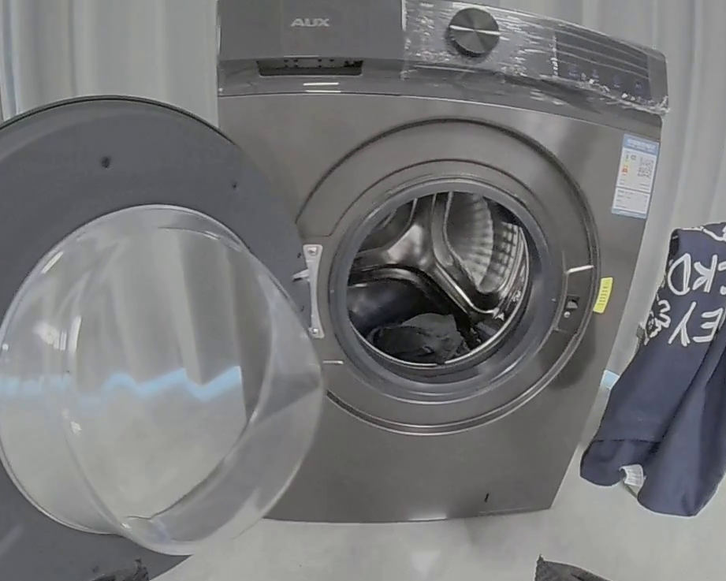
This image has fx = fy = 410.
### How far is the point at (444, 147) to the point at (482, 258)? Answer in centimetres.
40.1

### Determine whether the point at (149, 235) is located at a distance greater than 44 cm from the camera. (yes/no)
no

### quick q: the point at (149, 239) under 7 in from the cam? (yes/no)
no

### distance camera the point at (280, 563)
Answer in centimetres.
60.3

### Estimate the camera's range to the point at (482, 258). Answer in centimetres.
85.9

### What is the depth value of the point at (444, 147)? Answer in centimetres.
50.5

